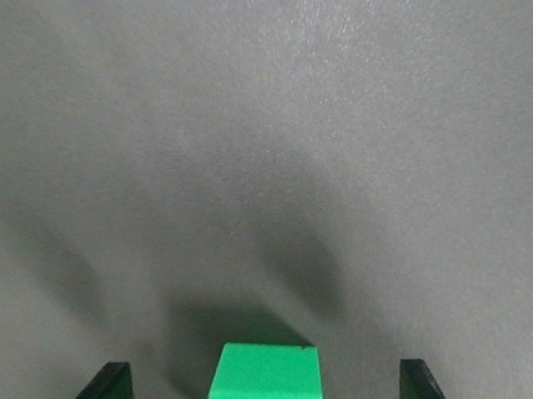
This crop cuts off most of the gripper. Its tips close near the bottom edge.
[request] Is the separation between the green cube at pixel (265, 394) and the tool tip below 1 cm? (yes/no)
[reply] No
